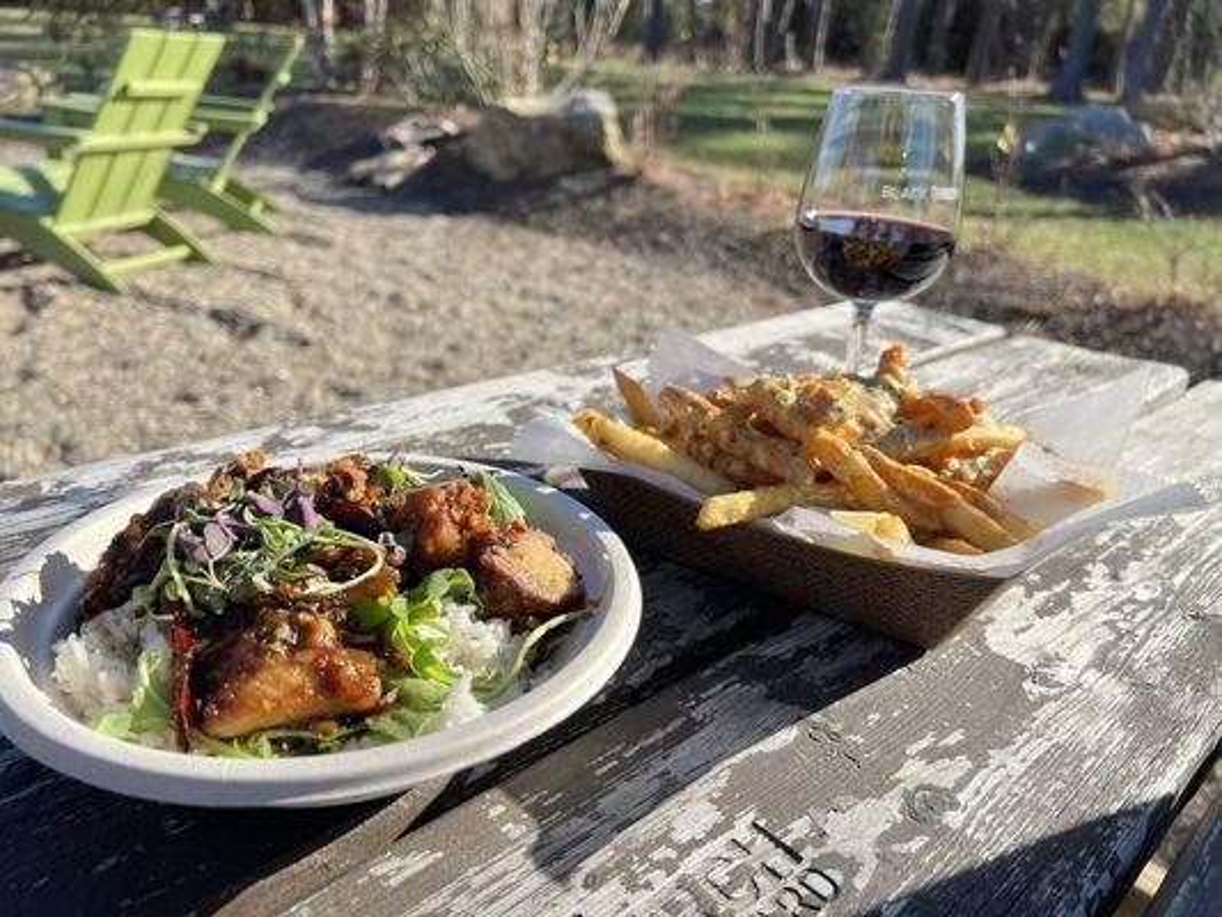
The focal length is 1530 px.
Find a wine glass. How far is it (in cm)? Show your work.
Location: (881, 198)
Endpoints: (847, 370), (906, 90)
Apparent size = √((906 − 847)² + (370 − 90)²) = 286 px
True size ≈ 14.4 cm
Depth = focal length × true size ÷ apparent size = 1530 × 14.4 ÷ 286 = 77.0 cm
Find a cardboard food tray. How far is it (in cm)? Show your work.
Location: (794, 565)
Endpoints: (592, 491), (968, 615)
Apparent size = √((968 − 592)² + (615 − 491)²) = 396 px
True size ≈ 17.2 cm
Depth = focal length × true size ÷ apparent size = 1530 × 17.2 ÷ 396 = 66.5 cm
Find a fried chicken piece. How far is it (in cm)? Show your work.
Location: (280, 677)
Endpoints: (193, 686), (377, 663)
Apparent size = √((377 − 193)² + (686 − 663)²) = 185 px
True size ≈ 6.4 cm
Depth = focal length × true size ÷ apparent size = 1530 × 6.4 ÷ 185 = 52.9 cm
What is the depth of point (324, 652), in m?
0.537
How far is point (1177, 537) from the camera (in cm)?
78.5
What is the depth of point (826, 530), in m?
0.626
